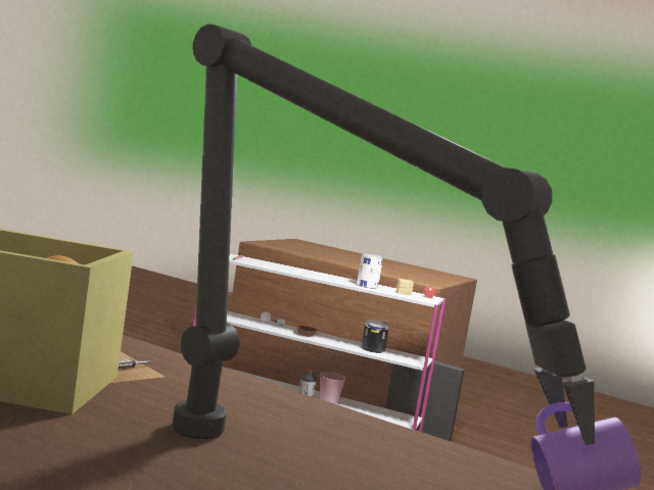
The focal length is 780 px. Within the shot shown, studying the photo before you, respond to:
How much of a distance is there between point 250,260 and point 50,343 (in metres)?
1.755

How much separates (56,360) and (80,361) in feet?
0.109

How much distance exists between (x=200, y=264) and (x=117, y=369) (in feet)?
1.077

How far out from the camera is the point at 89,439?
3.511 feet

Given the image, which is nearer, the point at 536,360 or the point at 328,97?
the point at 536,360

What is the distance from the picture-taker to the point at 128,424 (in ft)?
3.758

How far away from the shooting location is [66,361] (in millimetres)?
1139

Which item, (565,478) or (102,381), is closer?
(565,478)

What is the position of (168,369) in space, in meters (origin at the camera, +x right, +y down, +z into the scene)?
(-0.291, 0.227, 1.433)

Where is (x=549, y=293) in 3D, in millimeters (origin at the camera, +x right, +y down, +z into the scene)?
(238, 52, 838)

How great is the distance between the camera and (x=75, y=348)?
1136 mm

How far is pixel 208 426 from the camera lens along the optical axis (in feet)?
3.711

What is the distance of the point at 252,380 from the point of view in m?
1.448

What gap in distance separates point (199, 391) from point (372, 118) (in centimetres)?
47.5

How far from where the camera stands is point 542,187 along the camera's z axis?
0.850m

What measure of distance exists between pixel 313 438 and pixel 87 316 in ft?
1.267

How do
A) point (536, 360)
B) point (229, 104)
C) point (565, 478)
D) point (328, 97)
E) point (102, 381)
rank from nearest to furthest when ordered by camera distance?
point (565, 478)
point (536, 360)
point (328, 97)
point (229, 104)
point (102, 381)

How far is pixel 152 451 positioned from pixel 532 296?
55.6 centimetres

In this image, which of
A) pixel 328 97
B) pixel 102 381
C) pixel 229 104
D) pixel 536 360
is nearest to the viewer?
pixel 536 360

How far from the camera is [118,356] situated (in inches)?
52.41

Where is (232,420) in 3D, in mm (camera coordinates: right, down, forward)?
(-148, 275, 1229)

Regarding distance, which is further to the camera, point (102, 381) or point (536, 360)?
point (102, 381)

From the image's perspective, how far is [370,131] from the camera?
955mm
